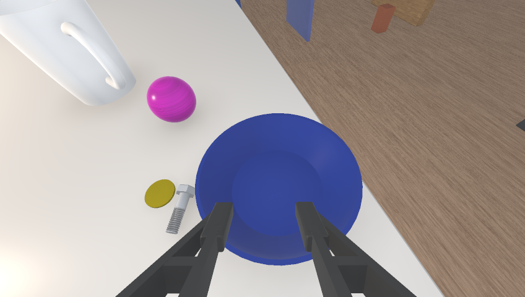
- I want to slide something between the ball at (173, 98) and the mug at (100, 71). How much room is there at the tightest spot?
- 0.033 m.
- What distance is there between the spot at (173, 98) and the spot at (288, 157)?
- 0.110 m.
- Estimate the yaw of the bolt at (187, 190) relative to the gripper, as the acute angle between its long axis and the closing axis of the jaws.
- 84 deg.
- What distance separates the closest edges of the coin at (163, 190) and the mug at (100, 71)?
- 0.109 m.
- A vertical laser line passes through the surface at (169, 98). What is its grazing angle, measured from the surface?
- 40 deg.
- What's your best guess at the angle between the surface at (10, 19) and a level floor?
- 90 deg.
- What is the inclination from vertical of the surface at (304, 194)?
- 90 deg.
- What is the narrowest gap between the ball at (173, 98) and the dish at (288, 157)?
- 0.056 m.
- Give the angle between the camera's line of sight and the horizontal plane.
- 54 deg.
